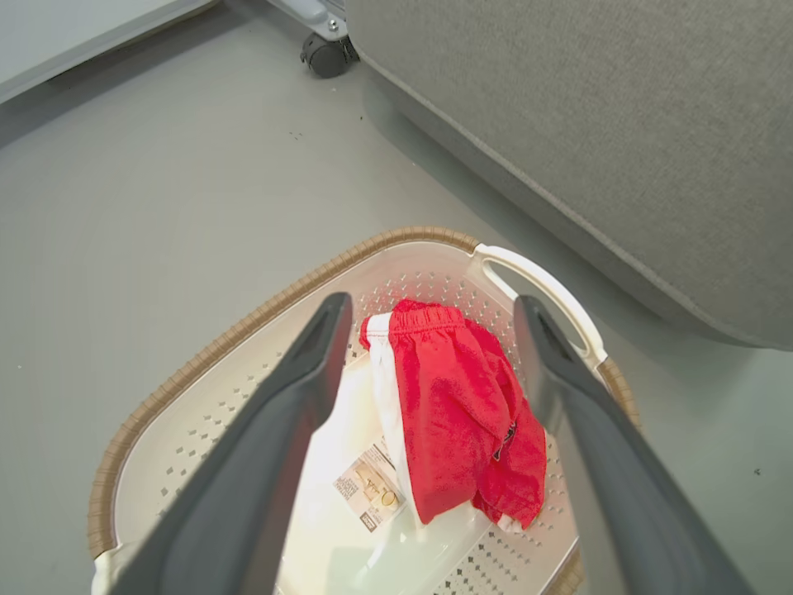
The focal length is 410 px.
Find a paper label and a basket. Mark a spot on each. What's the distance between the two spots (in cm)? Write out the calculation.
Paper label: pixel (368, 486), depth ≈ 35.8 cm
Basket: pixel (423, 263), depth ≈ 32.1 cm
Gap across the image ≈ 20.2 cm
Depth gap = 35.8 - 32.1 = 3.7 cm
Total distance = √(gap across the image² + depth gap²) = √(20.2² + 3.7²) = 20.5 cm
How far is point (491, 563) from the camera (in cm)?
28.5
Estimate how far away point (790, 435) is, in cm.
39.2
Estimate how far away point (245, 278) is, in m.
0.447
